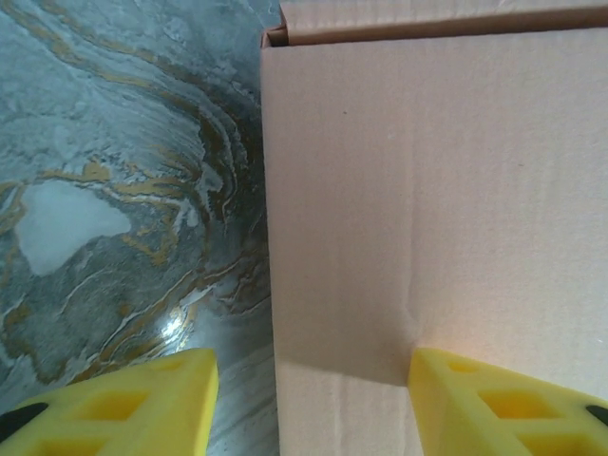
displacement to the box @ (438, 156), fingertip origin, gripper axes Answer: 0.026 metres right, 0.051 metres up and 0.009 metres forward, relative to the hand.
